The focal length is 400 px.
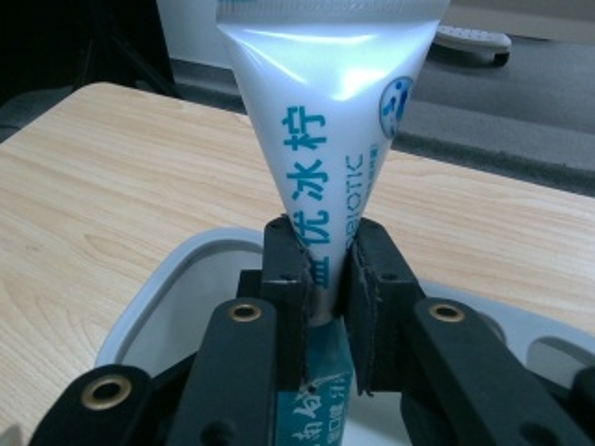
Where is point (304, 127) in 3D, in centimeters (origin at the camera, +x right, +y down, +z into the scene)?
(0.1, -1.8, 7.5)

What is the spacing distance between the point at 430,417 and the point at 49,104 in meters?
1.71

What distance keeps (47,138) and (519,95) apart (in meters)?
1.55

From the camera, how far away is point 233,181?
332 mm

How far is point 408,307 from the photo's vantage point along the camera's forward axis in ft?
0.25

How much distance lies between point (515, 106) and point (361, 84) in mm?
1588

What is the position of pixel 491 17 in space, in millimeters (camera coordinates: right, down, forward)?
(520, -551, 1092)

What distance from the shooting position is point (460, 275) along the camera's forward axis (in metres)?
0.27

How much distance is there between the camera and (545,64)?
5.274 ft

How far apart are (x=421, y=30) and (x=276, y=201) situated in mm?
247

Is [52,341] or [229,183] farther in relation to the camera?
[229,183]

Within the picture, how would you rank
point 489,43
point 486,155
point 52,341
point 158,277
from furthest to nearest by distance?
1. point 489,43
2. point 486,155
3. point 52,341
4. point 158,277

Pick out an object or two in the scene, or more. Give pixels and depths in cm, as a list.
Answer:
- white toothpaste tube (330, 119): 7.4 cm

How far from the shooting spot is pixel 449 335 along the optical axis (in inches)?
2.61

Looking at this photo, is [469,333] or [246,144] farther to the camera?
[246,144]

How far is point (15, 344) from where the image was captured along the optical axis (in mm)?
238

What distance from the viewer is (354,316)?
0.09 metres

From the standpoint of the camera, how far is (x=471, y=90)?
1497 mm
